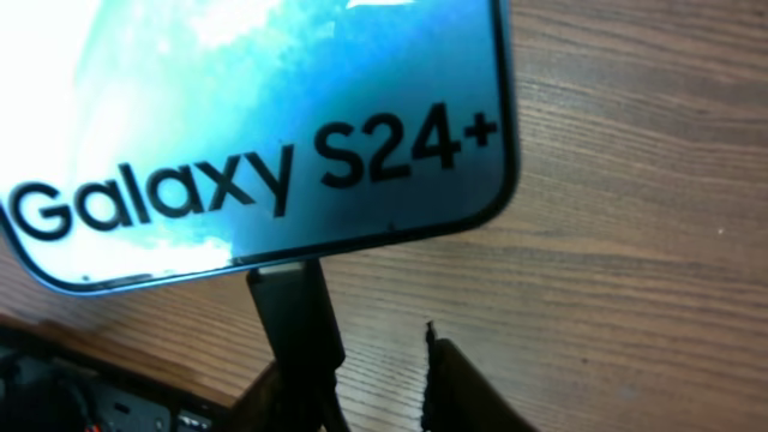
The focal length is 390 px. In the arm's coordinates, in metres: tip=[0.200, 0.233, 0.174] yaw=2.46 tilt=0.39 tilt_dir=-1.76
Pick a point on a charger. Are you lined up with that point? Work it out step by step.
Charger: pixel (294, 317)
Going straight down, the gripper lands at: (430, 241)
Error right in the picture ≈ -0.008 m
Error up in the picture ≈ 0.021 m, ignoring height (the point only appears below the landing spot because of the viewpoint)
Picture right, in the arm's axes = (cos(yaw), sin(yaw)) = (cos(2.46), sin(2.46)) = (-0.777, 0.630)
Picture up, in the arm's axes = (-sin(yaw), cos(yaw)) = (-0.630, -0.777)
Move = error right × picture right + error up × picture up = -0.008 × (-0.777, 0.630) + 0.021 × (-0.630, -0.777) = (-0.007, -0.021) m
Target = tip + move = (0.200, 0.233) + (-0.007, -0.021) = (0.193, 0.212) m
Length of the move = √((-0.007)² + (-0.021)²) = 0.022 m
Lined up (within 0.02 m)? 0.022 ≥ 0.02, so no
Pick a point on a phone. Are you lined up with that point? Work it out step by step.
Phone: pixel (265, 133)
Going straight down, the gripper lands at: (430, 241)
Error right in the picture ≈ -0.006 m
Error up in the picture ≈ 0.049 m
Picture right, in the arm's axes = (cos(yaw), sin(yaw)) = (cos(2.46), sin(2.46)) = (-0.777, 0.630)
Picture up, in the arm's axes = (-sin(yaw), cos(yaw)) = (-0.630, -0.777)
Move = error right × picture right + error up × picture up = -0.006 × (-0.777, 0.630) + 0.049 × (-0.630, -0.777) = (-0.026, -0.042) m
Target = tip + move = (0.200, 0.233) + (-0.026, -0.042) = (0.174, 0.191) m
Length of the move = √((-0.026)² + (-0.042)²) = 0.049 m
Lined up (within 0.02 m)? 0.049 ≥ 0.02, so no
